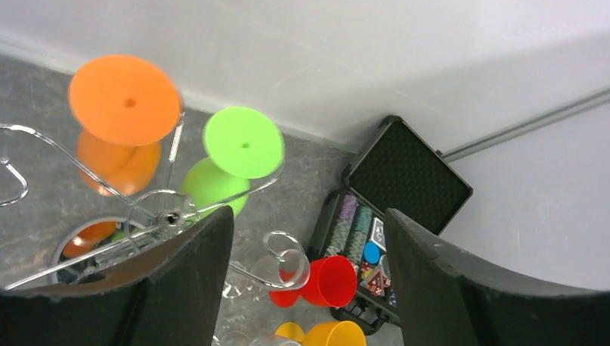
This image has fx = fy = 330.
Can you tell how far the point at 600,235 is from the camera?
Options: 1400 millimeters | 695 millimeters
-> 695 millimeters
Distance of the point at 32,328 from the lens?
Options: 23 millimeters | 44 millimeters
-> 44 millimeters
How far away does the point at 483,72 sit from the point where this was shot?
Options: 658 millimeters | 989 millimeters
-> 658 millimeters
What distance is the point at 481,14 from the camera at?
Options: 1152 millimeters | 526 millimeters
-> 526 millimeters
